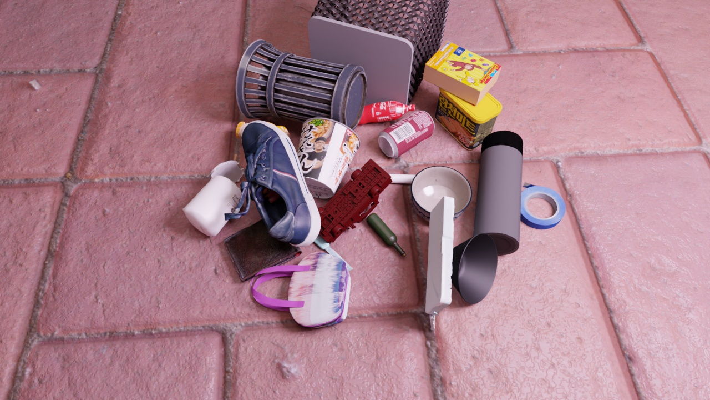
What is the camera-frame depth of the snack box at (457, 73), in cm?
104.0
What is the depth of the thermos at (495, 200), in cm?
98.3
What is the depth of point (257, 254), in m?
0.927
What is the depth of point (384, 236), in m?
0.947
